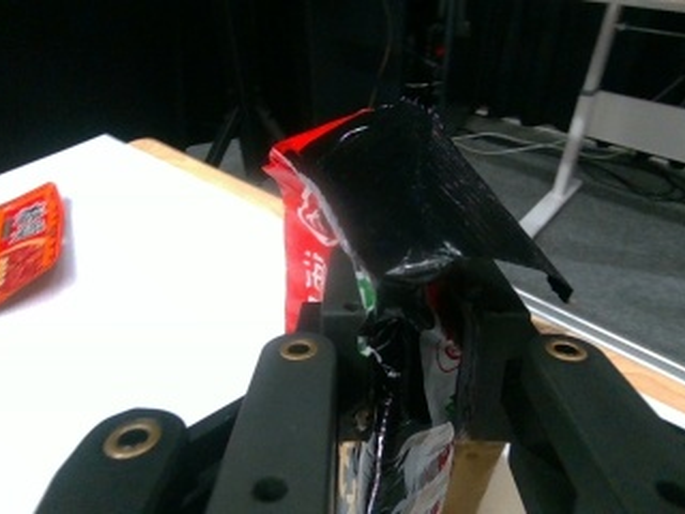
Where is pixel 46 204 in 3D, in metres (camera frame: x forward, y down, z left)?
(0.532, -0.059, 0.333)

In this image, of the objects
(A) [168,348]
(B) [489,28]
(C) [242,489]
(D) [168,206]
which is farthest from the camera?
(B) [489,28]

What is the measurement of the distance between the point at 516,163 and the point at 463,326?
191.8cm

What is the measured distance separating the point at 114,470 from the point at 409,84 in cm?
179.7

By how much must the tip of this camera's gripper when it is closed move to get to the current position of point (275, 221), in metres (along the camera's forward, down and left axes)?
(0.400, -0.045, 0.086)

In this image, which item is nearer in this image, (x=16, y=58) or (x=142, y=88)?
(x=16, y=58)

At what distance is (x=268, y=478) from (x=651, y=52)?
1.83 metres

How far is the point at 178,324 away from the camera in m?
0.40

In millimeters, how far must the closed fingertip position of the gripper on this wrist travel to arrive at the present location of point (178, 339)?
319

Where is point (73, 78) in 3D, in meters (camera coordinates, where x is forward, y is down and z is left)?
(1.276, -0.484, 0.726)

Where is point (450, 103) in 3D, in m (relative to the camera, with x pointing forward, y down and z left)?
(1.651, -0.548, -0.388)

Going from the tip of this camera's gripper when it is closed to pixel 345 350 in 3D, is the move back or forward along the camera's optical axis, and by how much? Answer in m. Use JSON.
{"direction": "back", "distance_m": 0.034}

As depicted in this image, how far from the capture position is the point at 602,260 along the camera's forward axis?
1396 mm

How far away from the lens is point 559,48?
5.935 ft

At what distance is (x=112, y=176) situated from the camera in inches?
23.54

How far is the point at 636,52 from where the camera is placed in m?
1.46

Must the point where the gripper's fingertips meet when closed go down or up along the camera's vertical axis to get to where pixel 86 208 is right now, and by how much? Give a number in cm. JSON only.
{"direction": "up", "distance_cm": 6.2}

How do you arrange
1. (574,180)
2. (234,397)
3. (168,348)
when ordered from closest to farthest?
1. (234,397)
2. (168,348)
3. (574,180)

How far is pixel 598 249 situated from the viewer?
1436 millimetres

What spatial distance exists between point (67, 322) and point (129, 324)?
0.185 feet

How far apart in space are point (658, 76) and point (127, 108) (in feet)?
5.49

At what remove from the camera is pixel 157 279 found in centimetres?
44.6

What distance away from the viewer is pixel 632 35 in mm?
1443

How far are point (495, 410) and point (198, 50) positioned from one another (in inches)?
65.66

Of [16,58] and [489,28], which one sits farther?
[489,28]

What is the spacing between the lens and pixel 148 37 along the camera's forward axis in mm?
1382

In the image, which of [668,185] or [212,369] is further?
[668,185]
